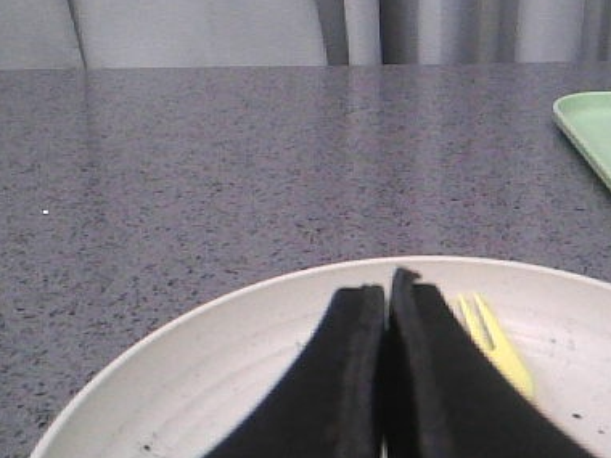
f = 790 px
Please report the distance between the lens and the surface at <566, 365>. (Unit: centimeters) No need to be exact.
25 centimeters
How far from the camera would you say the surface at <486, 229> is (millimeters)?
355 millimeters
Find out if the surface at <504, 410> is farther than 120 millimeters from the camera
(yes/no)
No
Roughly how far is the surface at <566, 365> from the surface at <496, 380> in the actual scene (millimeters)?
179 millimeters
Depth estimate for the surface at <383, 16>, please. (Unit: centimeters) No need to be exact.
64 centimeters
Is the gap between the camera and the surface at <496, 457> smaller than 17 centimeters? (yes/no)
Yes
